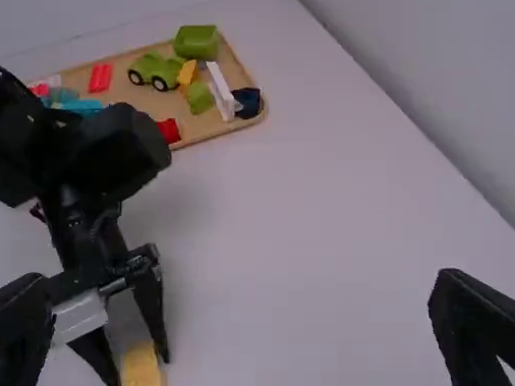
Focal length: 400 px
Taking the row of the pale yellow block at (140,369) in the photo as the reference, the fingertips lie above it.
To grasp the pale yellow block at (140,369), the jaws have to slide left.
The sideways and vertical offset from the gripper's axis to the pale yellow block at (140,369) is 90 mm left and 257 mm down.
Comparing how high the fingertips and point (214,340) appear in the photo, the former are higher.
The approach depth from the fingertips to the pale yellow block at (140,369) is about 160 mm.
